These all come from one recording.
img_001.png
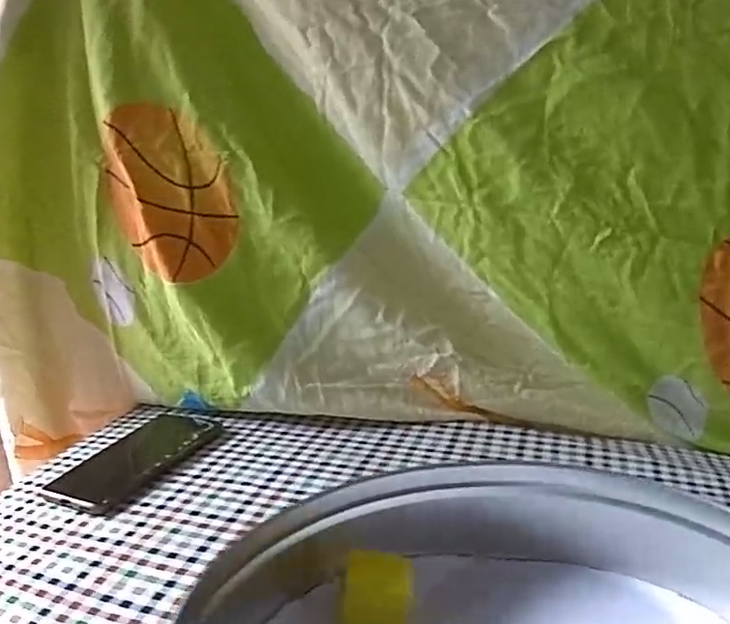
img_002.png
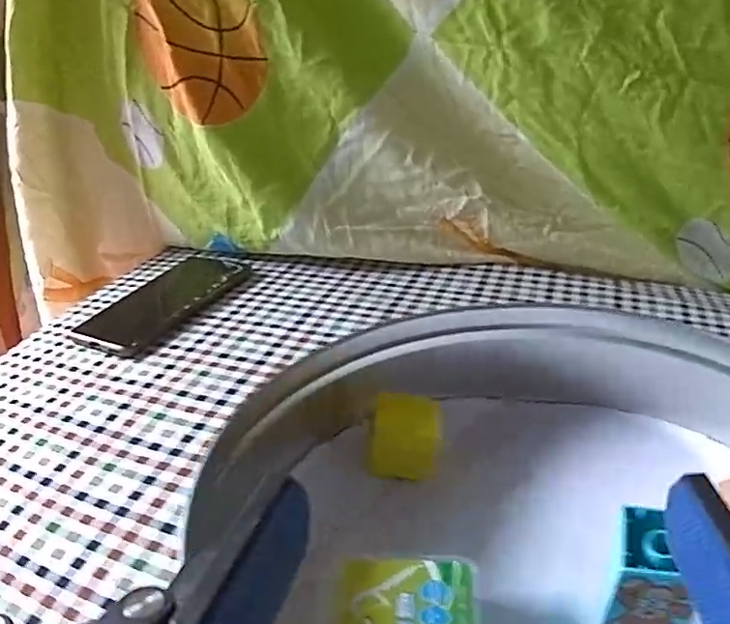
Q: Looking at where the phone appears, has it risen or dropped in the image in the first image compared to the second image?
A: dropped
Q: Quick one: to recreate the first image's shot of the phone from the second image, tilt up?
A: yes
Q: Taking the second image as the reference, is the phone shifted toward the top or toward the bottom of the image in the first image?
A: toward the bottom
